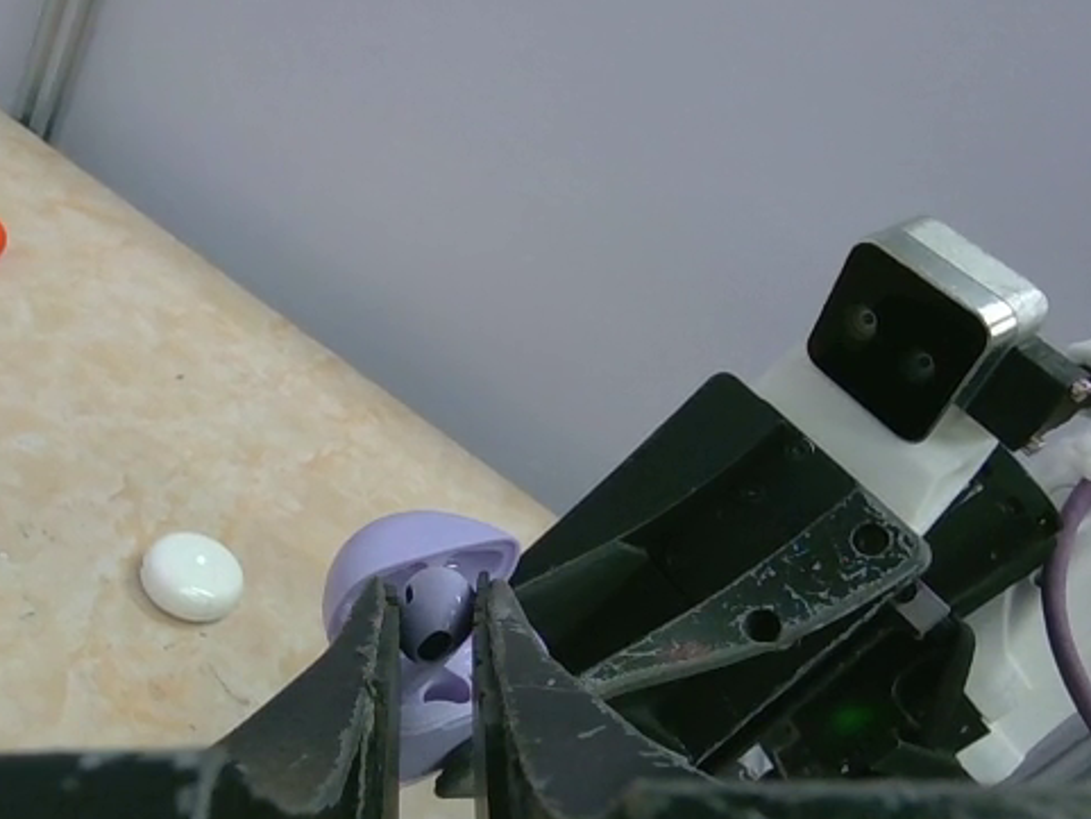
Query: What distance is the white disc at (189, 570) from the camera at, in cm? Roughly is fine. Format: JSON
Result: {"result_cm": 42}
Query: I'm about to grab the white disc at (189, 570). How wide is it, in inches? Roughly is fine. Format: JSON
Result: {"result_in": 2}
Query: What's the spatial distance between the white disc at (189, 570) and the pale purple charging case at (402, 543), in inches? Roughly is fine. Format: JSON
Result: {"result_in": 11}
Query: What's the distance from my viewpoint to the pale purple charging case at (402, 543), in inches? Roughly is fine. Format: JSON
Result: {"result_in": 6}
